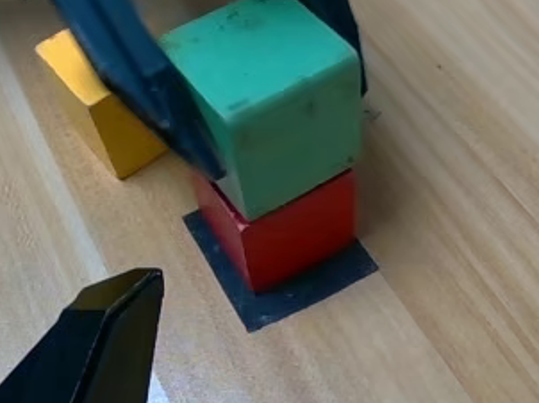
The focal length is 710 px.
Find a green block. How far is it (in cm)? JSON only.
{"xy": [270, 74], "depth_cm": 18.0}
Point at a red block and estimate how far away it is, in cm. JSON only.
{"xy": [270, 248], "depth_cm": 22.0}
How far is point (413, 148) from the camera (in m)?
0.268
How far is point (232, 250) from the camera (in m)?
0.230
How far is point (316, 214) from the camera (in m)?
0.220
